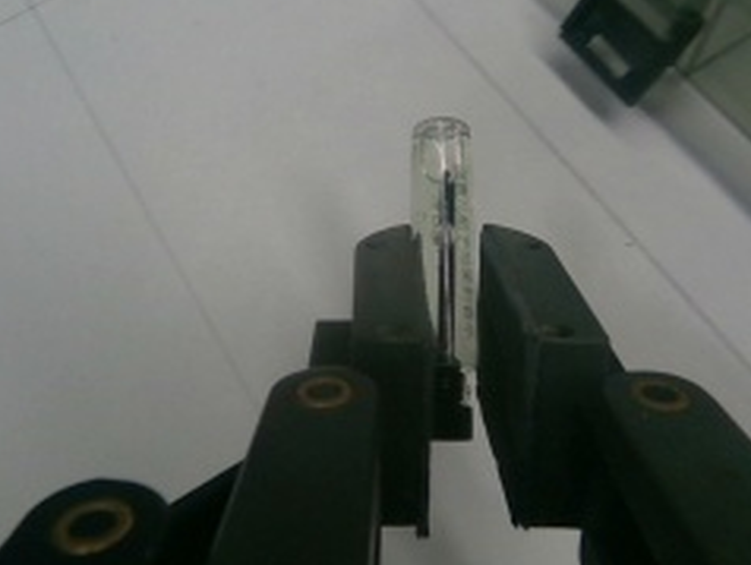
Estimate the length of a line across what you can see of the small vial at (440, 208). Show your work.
True size ≈ 3.3 cm
Edges: (437, 118), (447, 357)
Size in pixels = sqrt((447 - 437)^2 + (357 - 118)^2) = 239 px
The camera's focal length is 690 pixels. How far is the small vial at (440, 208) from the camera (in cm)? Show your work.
Depth = focal length * true size / size in pixels = 690 * 3.3 / 239 = 9.5 cm
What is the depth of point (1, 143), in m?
0.182
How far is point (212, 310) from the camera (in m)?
0.159
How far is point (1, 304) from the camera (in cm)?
16.3
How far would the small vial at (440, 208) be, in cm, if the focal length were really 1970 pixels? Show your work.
Depth = focal length * true size / size in pixels = 1970 * 3.3 / 239 = 27.2 cm
